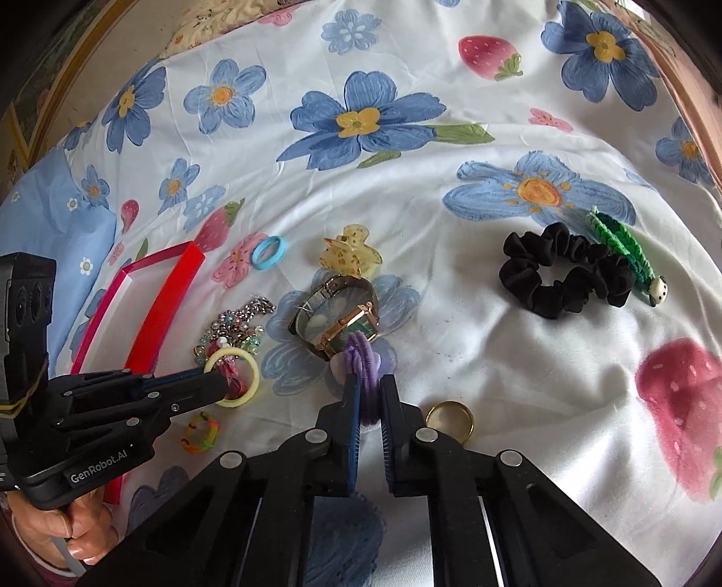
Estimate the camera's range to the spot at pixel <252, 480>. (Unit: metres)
about 0.06 m
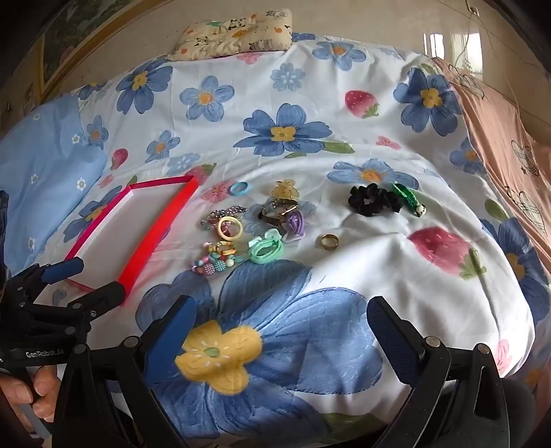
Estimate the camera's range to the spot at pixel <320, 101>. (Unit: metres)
about 0.57 m
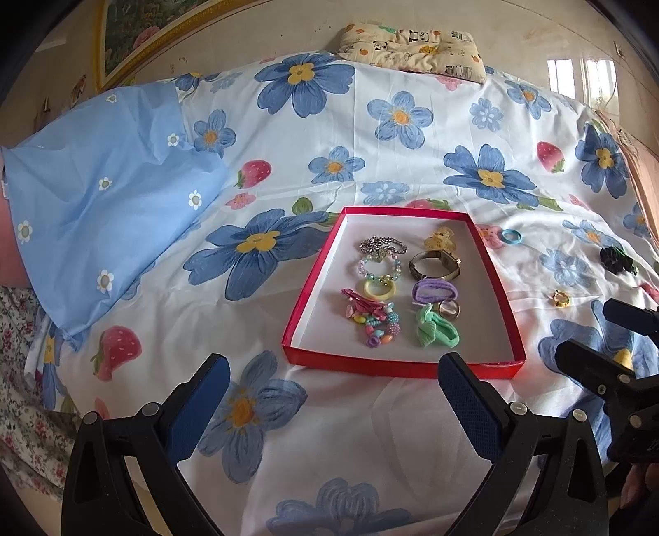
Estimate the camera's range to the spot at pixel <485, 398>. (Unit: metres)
about 0.07 m
